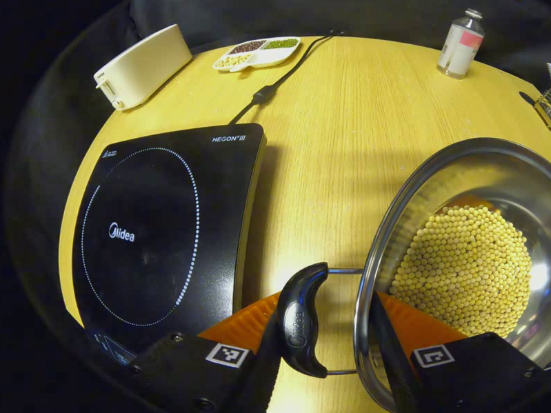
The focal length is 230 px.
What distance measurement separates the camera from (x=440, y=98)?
0.739 ft

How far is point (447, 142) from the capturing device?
7.80 inches

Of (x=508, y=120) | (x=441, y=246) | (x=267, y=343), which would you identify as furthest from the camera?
(x=508, y=120)

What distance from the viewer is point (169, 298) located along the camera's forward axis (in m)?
0.154

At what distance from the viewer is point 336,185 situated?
210 mm

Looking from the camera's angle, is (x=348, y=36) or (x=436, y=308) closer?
(x=436, y=308)

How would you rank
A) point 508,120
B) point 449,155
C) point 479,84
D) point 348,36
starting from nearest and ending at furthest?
point 449,155
point 508,120
point 479,84
point 348,36

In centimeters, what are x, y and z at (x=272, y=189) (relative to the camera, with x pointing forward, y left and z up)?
(22.4, 0.4, 2.0)

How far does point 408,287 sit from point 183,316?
18.3cm

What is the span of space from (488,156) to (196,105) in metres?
0.394

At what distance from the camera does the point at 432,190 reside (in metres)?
0.137

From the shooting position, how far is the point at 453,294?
126 millimetres

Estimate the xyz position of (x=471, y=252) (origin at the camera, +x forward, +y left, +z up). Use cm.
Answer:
(13.4, -17.0, -4.9)

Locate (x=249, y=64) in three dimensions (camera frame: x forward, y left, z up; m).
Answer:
(0.311, 0.064, 0.276)

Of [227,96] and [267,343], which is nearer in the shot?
[267,343]

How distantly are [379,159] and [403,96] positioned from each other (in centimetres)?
14.1

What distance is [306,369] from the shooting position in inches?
3.59

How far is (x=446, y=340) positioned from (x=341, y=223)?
14.8cm

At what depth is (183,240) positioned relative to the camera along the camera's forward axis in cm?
16.7

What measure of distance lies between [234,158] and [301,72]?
24.1cm

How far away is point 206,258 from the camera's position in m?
0.158

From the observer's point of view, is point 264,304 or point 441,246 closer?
point 264,304

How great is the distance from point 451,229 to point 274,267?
0.167 meters
